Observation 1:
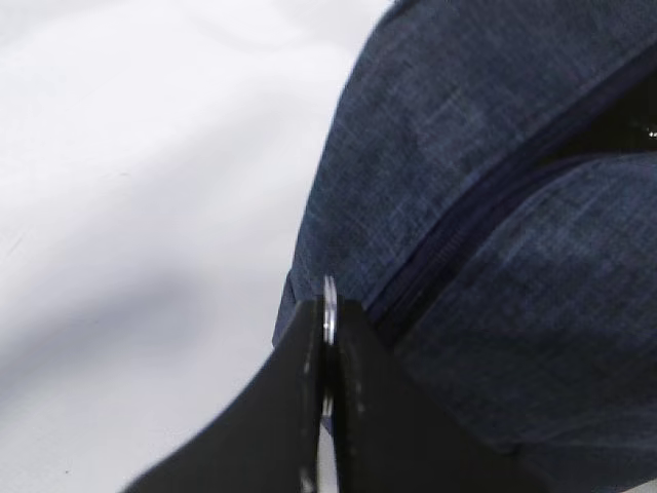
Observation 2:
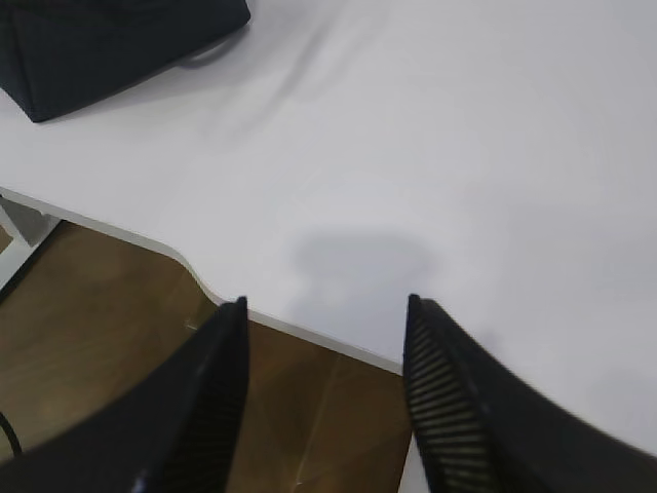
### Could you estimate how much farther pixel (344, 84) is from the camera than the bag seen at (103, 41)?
~7.5 centimetres

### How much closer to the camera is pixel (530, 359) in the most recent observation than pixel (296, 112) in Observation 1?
12.2 centimetres

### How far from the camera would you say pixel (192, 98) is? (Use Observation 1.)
~46.6 centimetres

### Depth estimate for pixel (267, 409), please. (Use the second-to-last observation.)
~7.4 centimetres

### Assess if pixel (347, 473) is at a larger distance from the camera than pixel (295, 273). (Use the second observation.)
yep

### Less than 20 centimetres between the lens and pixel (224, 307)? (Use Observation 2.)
yep

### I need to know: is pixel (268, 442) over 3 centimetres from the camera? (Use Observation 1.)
yep

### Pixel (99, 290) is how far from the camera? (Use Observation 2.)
~126.2 centimetres

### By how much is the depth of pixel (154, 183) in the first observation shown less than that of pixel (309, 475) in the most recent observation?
73.1 centimetres

